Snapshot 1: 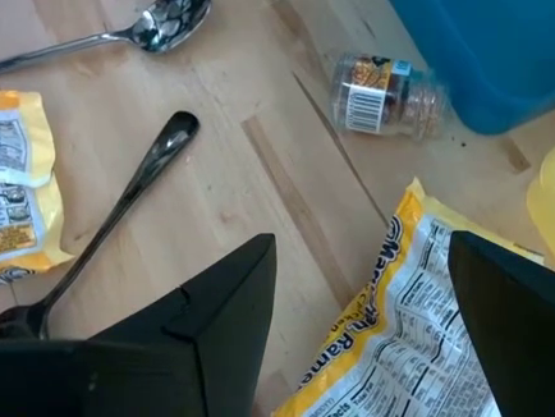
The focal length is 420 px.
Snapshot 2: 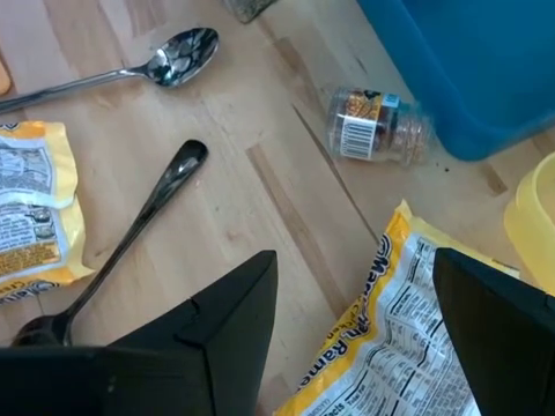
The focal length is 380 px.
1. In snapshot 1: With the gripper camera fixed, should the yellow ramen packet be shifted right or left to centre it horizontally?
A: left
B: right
A: left
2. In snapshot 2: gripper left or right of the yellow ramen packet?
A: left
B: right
A: left
